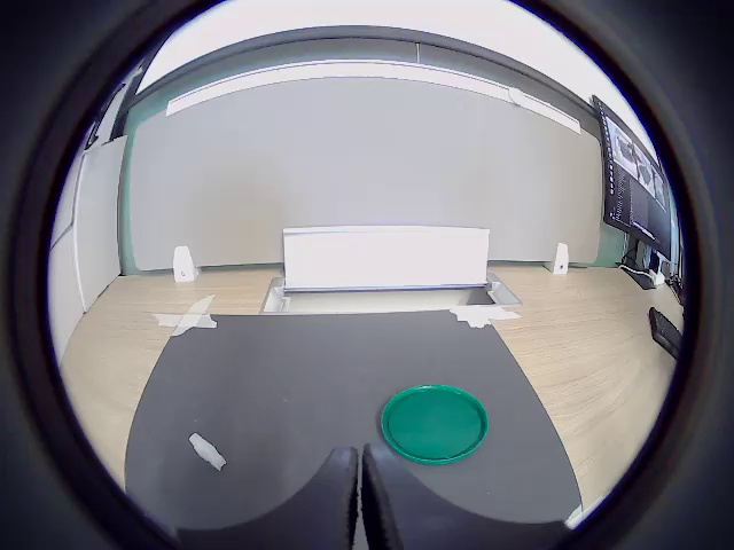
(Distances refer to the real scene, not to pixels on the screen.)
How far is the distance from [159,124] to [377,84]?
0.384 meters

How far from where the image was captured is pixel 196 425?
20.3 cm

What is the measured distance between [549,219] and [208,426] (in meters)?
0.594

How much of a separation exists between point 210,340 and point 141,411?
0.488 feet

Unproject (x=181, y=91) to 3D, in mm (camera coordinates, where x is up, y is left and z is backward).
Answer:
(358, 348, -338)

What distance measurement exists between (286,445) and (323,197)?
34.4 centimetres

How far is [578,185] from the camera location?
460 mm

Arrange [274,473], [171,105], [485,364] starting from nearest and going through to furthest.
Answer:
[274,473]
[485,364]
[171,105]

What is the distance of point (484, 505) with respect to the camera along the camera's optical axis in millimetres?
145

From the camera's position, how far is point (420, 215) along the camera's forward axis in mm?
472

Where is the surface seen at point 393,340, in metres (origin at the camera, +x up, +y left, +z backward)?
(-0.059, -0.025, -0.338)

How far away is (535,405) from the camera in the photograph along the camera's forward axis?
235mm

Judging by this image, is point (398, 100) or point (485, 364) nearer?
point (485, 364)

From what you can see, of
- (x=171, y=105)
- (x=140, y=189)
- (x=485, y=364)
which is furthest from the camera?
(x=140, y=189)

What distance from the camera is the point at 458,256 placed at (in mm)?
480

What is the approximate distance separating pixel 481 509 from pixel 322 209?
0.432 m

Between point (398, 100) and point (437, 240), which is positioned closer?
point (398, 100)

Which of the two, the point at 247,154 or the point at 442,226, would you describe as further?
the point at 442,226

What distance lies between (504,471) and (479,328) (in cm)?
20.8

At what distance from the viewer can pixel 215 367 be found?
280mm

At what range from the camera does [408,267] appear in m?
0.481

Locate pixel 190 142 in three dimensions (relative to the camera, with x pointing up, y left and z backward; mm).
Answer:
(227, 286, -375)

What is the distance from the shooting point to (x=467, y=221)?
48.2 centimetres
